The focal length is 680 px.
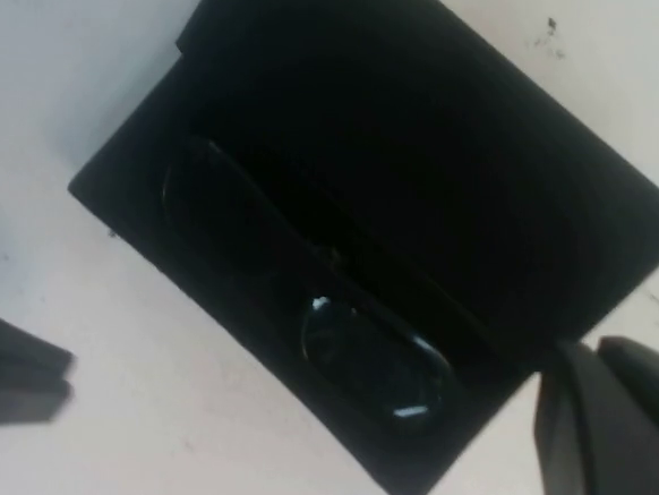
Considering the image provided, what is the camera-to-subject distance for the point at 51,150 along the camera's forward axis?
306 mm

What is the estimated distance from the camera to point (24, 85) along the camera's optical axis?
0.313 meters

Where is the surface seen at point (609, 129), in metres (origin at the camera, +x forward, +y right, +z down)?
(0.274, 0.111, -0.046)

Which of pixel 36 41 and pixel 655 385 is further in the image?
pixel 36 41

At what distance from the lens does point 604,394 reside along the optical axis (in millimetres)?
90

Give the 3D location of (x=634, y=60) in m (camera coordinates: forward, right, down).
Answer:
(0.275, 0.120, -0.074)

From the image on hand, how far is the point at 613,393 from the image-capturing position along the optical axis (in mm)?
89

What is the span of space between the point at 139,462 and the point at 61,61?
0.179 m

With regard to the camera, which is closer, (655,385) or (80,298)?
(655,385)

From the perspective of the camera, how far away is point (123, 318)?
0.278 meters

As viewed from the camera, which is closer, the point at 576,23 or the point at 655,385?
the point at 655,385

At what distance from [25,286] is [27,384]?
7.7 centimetres

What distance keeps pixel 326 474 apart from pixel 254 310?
70mm

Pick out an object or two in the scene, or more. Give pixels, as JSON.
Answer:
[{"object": "case", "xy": [448, 152]}, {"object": "glasses", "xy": [369, 355]}]

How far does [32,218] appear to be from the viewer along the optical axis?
11.56 inches

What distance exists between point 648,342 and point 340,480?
0.130 metres

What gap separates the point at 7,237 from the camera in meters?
0.292

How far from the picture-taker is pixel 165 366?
0.274m
